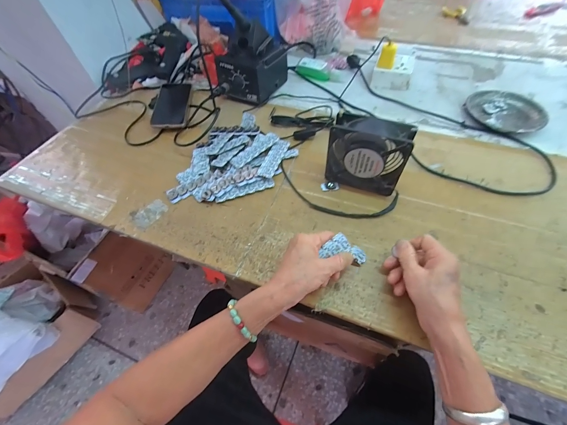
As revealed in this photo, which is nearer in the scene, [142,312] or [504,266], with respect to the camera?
[504,266]

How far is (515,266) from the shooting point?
366mm

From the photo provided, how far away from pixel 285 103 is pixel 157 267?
34.51 inches

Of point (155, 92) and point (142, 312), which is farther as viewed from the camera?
point (142, 312)

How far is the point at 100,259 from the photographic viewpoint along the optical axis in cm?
82.6

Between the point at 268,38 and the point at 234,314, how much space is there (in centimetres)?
59.0

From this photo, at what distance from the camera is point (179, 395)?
0.291 meters

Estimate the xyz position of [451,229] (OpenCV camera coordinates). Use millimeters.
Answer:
(263, 26, 400)

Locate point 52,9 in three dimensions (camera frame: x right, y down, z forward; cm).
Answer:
(-47.0, -41.4, 52.3)

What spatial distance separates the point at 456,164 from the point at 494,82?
0.318 metres

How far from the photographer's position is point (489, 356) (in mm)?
310

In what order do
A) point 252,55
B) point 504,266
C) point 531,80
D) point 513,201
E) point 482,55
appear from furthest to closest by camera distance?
point 482,55 → point 531,80 → point 252,55 → point 513,201 → point 504,266

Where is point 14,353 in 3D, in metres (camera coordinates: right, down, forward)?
(-0.819, 0.430, 0.780)

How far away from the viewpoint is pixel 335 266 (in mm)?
328

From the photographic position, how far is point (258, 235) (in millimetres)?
415

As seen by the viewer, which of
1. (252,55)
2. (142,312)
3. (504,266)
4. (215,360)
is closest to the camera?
(215,360)

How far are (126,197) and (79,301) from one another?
0.903 metres

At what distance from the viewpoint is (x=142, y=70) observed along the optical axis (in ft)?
2.234

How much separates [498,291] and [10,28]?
1106 millimetres

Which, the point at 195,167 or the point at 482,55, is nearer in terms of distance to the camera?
the point at 195,167

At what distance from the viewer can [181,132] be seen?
56.2cm

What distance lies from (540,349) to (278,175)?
16.97 inches

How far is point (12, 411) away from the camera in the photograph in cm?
93.5
